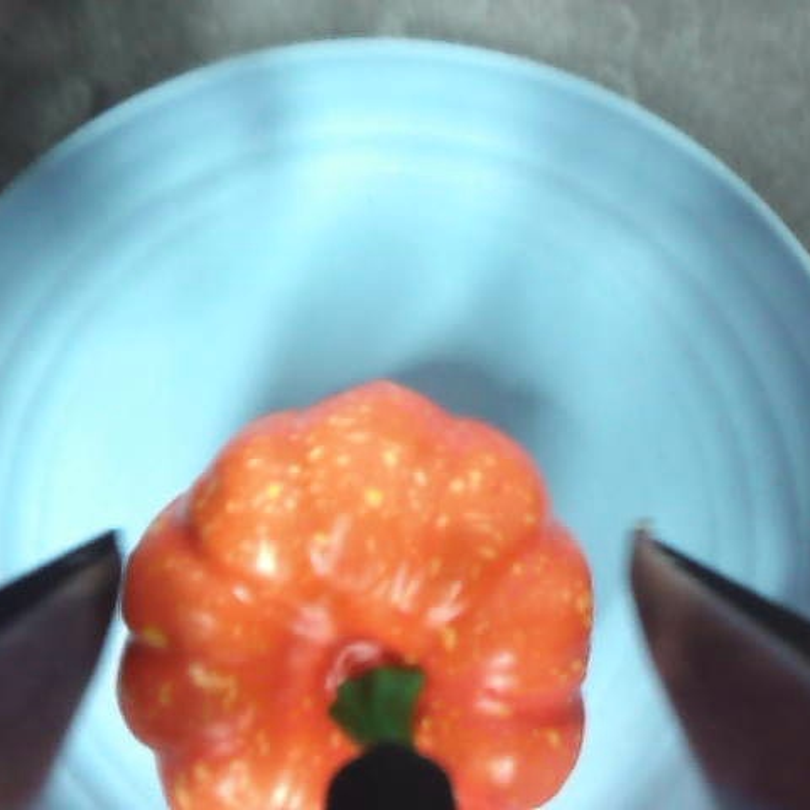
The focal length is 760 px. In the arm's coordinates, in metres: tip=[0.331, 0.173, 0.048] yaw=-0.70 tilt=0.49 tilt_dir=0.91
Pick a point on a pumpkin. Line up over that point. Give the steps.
Pumpkin: at (365, 608)
Spot straight below the gripper: (377, 549)
Offset right in the picture ≈ -0.002 m
Offset up in the picture ≈ -0.007 m
Picture right, in the arm's axes = (cos(yaw), sin(yaw)) = (cos(-0.70), sin(-0.70)) = (0.765, -0.644)
Picture up, in the arm's axes = (-sin(yaw), cos(yaw)) = (0.644, 0.765)
Move = offset right · picture right + offset up · picture up = -0.002 · (0.765, -0.644) + (-0.007) · (0.644, 0.765) = (-0.006, -0.004) m
Target = tip + move = (0.331, 0.173) + (-0.006, -0.004) = (0.325, 0.169) m
Distance to move = √((-0.006)² + (-0.004)²) = 0.007 m
Lined up before the move (within 0.02 m)? 0.007 < 0.02, so yes
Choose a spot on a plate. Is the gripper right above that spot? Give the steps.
Plate: at (365, 220)
Spot straight below the gripper: (377, 549)
Offset right in the picture ≈ -0.004 m
Offset up in the picture ≈ 0.071 m
Picture right, in the arm's axes = (cos(yaw), sin(yaw)) = (cos(-0.70), sin(-0.70)) = (0.765, -0.644)
Picture up, in the arm's axes = (-sin(yaw), cos(yaw)) = (0.644, 0.765)
Move = offset right · picture right + offset up · picture up = -0.004 · (0.765, -0.644) + 0.071 · (0.644, 0.765) = (0.043, 0.057) m
Target = tip + move = (0.331, 0.173) + (0.043, 0.057) = (0.374, 0.230) m
Distance to move = √(0.043² + 0.057²) = 0.071 m
Lined up (within 0.02 m)? 0.071 ≥ 0.02, so no
